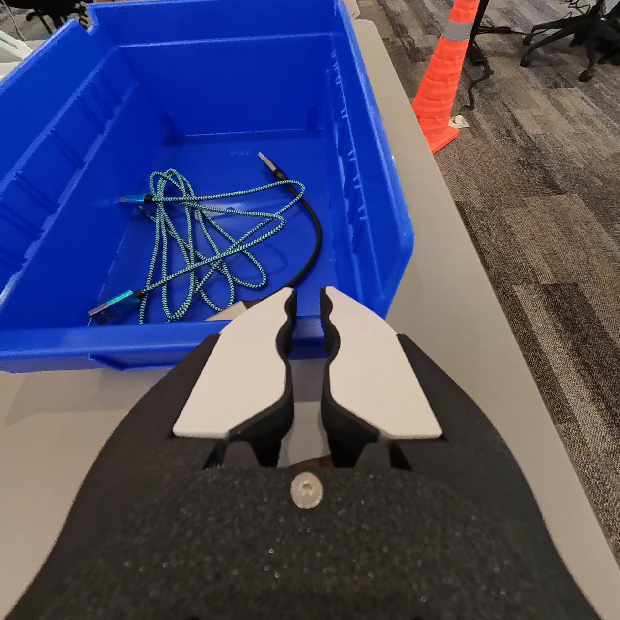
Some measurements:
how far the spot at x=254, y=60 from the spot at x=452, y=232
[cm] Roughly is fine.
About 25 centimetres

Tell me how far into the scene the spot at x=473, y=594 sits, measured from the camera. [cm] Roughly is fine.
About 4 centimetres

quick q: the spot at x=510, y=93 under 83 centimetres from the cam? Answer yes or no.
No

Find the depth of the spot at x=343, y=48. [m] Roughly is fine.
About 0.19 metres

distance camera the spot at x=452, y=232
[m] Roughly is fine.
About 0.22 metres

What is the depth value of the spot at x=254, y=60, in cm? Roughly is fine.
About 25 centimetres

